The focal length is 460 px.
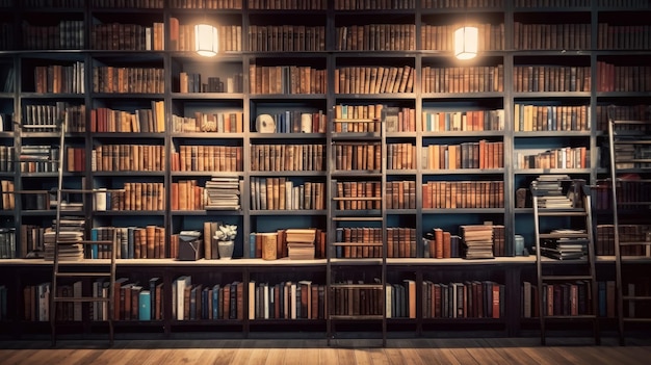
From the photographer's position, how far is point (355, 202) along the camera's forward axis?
4.21 m

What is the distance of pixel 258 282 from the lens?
14.9ft

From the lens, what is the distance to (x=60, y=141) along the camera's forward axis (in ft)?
13.8

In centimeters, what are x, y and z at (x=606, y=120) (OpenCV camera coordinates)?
(262, -58, 425)

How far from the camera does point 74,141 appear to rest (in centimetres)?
452

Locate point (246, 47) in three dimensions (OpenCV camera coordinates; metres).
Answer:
(-0.73, -1.25, 4.22)

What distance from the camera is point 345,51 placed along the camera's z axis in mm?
4180

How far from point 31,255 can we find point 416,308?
3573 millimetres

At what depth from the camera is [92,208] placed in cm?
424

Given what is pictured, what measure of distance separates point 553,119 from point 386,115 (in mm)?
1560

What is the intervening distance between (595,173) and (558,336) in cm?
153

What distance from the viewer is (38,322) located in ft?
13.5

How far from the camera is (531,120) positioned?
4.25m

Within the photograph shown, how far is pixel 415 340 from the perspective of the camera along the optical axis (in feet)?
13.4

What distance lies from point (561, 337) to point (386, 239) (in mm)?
1870

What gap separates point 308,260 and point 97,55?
2.72 m

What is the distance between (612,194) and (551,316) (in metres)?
1.30

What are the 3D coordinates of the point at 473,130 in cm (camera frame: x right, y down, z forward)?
(139, -49, 426)
